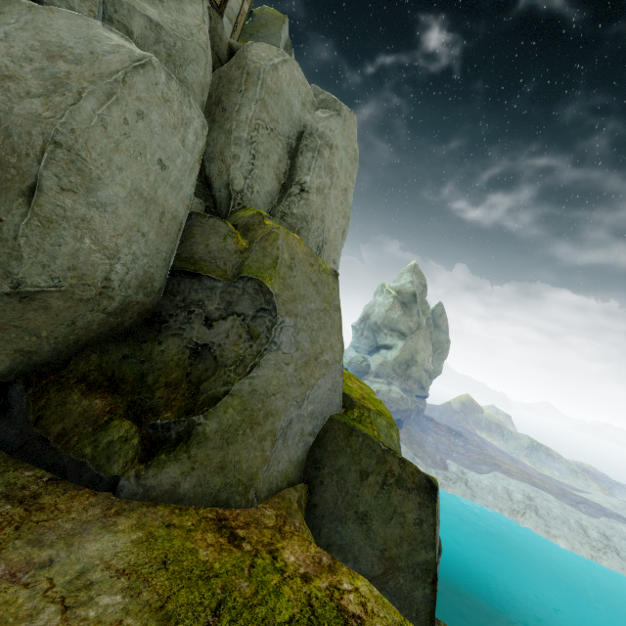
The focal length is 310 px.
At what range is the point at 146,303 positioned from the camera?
277 inches

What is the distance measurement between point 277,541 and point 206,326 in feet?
15.5

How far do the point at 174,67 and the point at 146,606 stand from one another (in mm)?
11395

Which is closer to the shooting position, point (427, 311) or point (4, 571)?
point (4, 571)

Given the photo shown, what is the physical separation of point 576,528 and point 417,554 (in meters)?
44.2

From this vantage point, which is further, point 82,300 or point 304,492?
point 304,492

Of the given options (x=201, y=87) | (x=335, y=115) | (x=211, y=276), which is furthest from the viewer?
(x=335, y=115)

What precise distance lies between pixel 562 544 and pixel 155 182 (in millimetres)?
49527

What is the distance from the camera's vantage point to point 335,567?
5.36 meters

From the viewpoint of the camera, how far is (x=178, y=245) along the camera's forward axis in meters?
7.95

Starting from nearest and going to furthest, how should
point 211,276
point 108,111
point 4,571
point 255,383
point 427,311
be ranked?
point 4,571, point 108,111, point 255,383, point 211,276, point 427,311

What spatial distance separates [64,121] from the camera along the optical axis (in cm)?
460

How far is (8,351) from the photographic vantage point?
546 cm

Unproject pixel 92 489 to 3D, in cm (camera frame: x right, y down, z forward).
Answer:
(-375, 300, 532)

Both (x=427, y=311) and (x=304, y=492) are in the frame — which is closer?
(x=304, y=492)

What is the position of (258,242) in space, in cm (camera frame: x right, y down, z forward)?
(-147, -192, 845)

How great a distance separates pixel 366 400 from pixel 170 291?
23.5 ft

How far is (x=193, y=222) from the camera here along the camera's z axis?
8.27 metres

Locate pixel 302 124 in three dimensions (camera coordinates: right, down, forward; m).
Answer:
(-0.42, -7.76, 12.91)

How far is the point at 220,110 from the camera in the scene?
10.7 meters

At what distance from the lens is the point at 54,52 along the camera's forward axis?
4.99m

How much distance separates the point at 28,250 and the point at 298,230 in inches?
338

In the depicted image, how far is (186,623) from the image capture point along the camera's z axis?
12.1 feet
